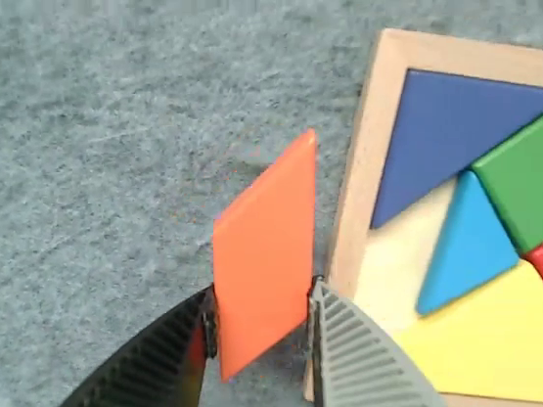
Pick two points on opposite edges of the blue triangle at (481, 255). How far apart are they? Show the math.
Physical size ~ 2.4 cm
Edges: (437, 240), (513, 266)
Apparent size = sqrt((513 - 437)**2 + (266 - 240)**2) = 80 px
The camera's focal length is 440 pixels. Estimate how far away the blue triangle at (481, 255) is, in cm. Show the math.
Distance from the camera = focal length * physical size / apparent size = 440 * 2.4 / 80 = 13.2 cm
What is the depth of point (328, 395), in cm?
8.5
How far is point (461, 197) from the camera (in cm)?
13.4
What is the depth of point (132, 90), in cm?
13.5
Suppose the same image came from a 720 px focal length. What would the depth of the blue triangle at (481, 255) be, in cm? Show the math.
Distance from the camera = focal length * physical size / apparent size = 720 * 2.4 / 80 = 21.6 cm
